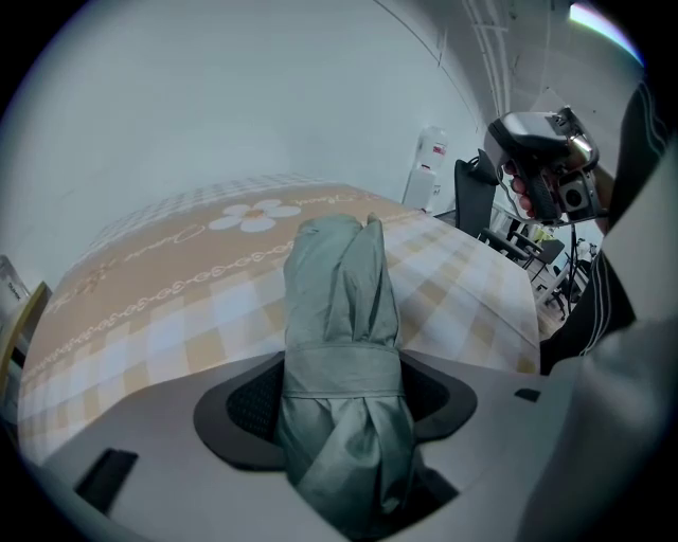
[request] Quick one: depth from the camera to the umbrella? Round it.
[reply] 7 centimeters.
